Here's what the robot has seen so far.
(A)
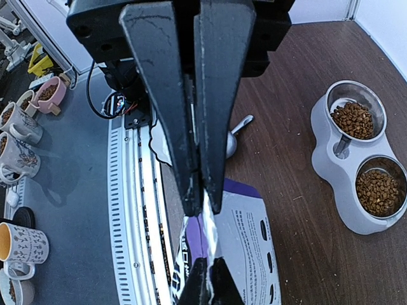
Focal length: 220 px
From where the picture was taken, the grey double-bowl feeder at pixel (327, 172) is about 13.6 inches away.
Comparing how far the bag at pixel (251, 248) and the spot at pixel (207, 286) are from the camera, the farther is the bag at pixel (251, 248).
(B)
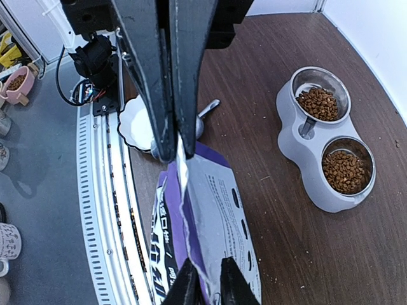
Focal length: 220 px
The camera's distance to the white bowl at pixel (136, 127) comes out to 17.0 inches.
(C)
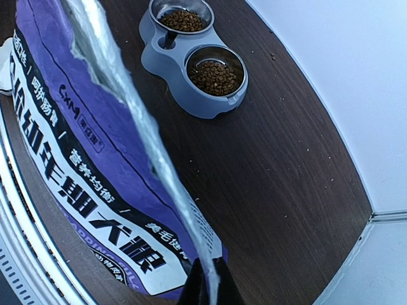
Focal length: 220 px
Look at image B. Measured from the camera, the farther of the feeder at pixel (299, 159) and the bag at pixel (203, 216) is the feeder.
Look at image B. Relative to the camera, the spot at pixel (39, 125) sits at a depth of 18.1 inches.
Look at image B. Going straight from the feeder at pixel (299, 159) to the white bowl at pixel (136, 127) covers 12.9 inches.
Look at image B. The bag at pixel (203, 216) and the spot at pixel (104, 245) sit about 13.1 inches from each other.
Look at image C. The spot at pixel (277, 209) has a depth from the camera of 16.3 inches.
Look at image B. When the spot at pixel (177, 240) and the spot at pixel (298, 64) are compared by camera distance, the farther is the spot at pixel (298, 64).
